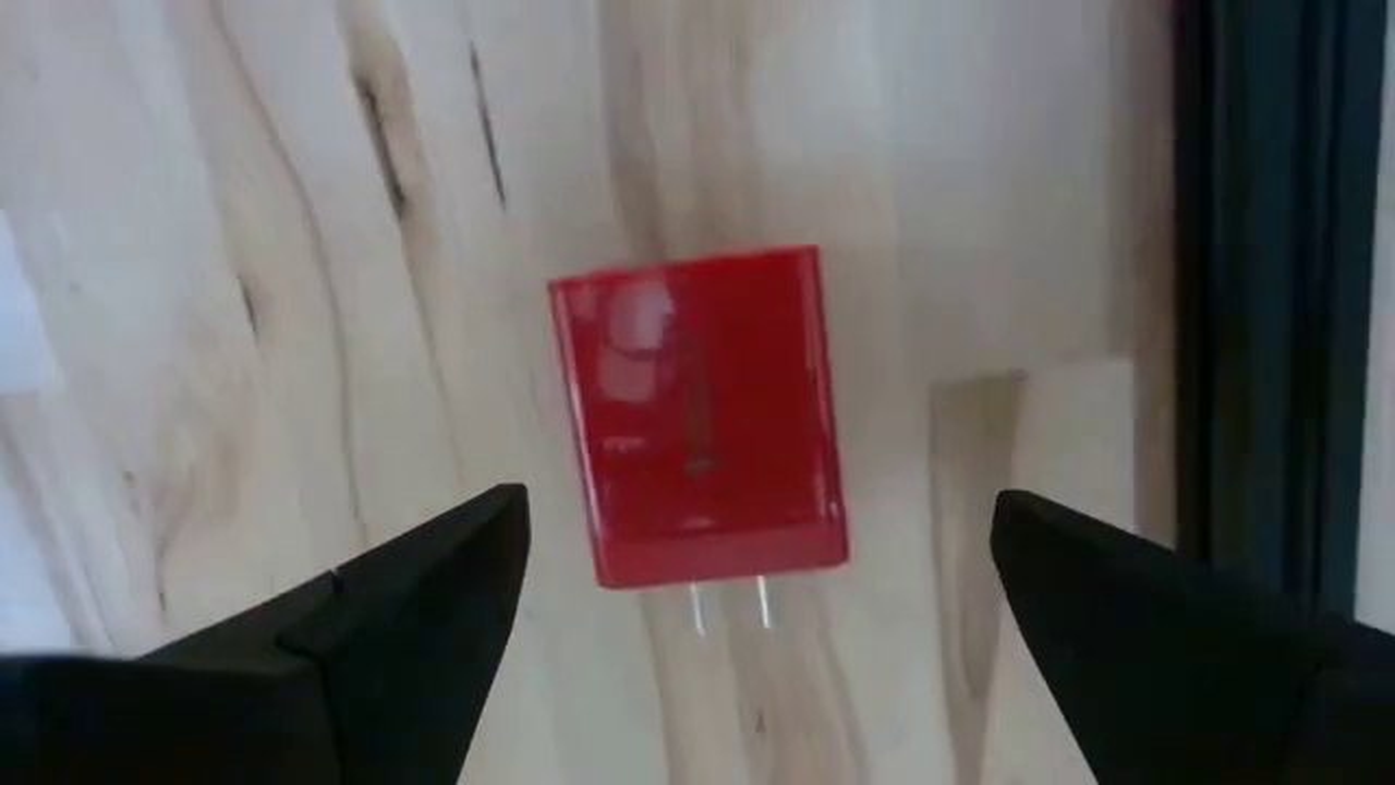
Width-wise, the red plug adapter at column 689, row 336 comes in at 4.2 centimeters.
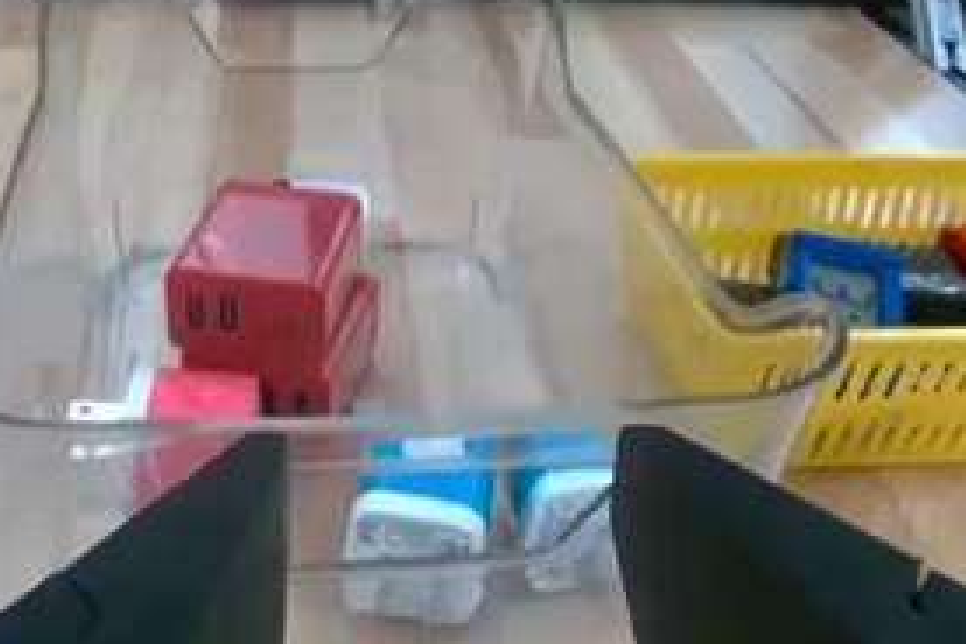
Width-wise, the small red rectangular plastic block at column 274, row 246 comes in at 5.1 centimeters.
